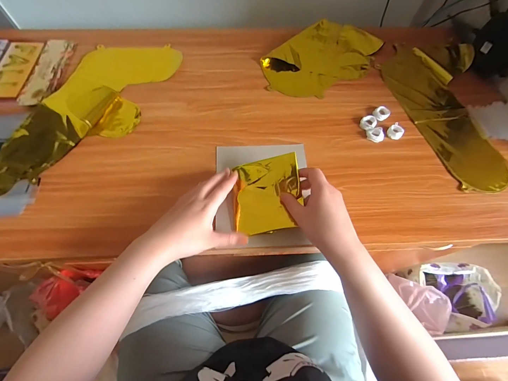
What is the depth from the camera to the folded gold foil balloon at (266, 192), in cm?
41.6
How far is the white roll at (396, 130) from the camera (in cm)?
49.4
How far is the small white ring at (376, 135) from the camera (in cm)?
49.1
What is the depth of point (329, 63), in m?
0.58
